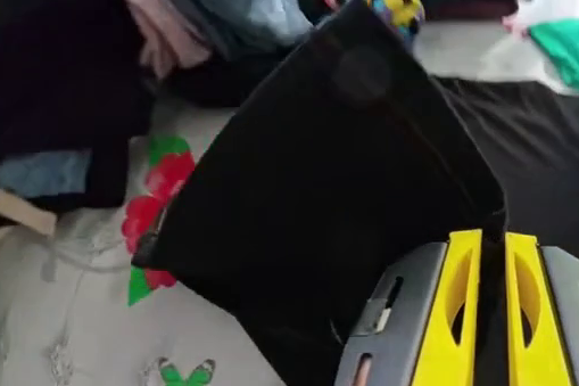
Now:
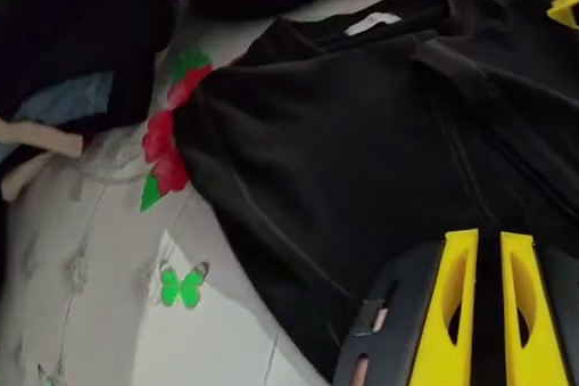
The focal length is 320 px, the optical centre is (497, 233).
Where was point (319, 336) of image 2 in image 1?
out of view
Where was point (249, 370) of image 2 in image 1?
out of view
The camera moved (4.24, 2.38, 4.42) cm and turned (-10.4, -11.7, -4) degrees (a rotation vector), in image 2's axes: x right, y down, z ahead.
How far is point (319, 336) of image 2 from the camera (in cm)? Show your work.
Match in image 1: out of view, so can't triangulate
Depth: about 20.1 cm
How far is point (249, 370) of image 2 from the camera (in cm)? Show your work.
Match in image 1: out of view, so can't triangulate
Depth: about 18.4 cm
